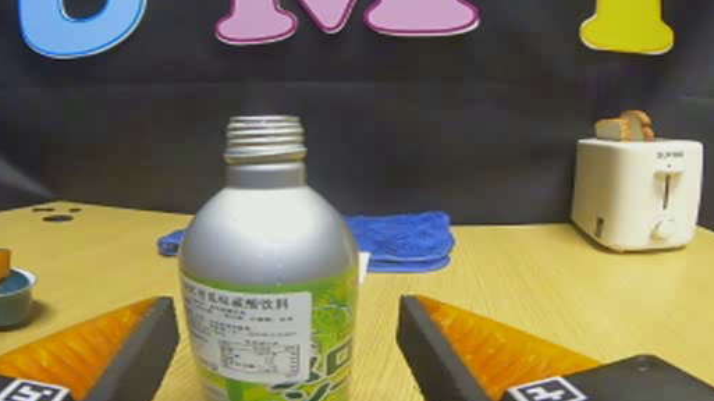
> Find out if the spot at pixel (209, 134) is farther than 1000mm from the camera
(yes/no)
no
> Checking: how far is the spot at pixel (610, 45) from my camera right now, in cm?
That's 48.8cm.
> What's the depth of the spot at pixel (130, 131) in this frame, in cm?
The depth is 57.2cm.
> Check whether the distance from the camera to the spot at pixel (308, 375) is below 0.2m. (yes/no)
yes
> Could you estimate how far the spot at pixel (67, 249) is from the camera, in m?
Roughly 0.435m from the viewpoint.
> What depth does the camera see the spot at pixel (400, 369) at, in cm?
The spot at pixel (400, 369) sits about 25.6cm away.
